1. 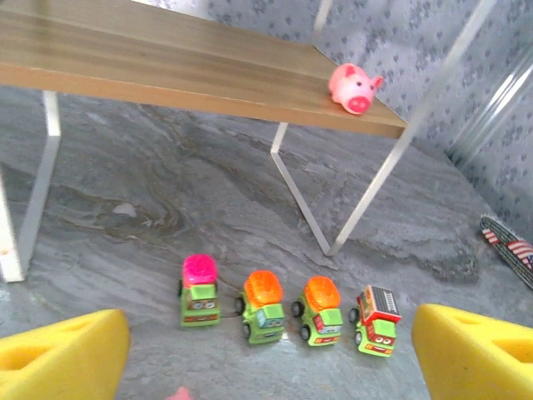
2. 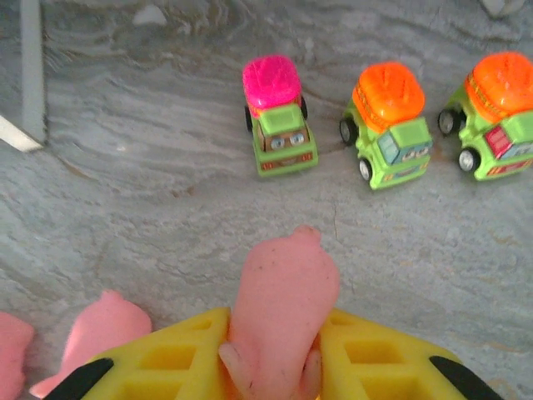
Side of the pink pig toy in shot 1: right.
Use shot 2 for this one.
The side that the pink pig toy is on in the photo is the left.
